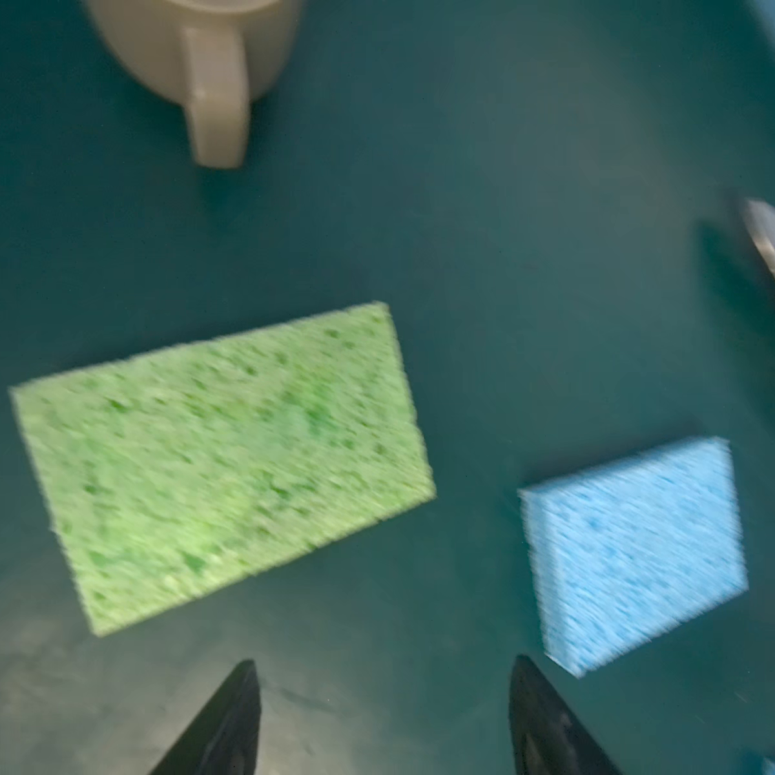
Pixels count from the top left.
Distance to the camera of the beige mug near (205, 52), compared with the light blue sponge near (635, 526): closer.
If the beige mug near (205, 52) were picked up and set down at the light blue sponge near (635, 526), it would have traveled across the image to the right.
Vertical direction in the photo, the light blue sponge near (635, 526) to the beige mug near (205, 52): up.
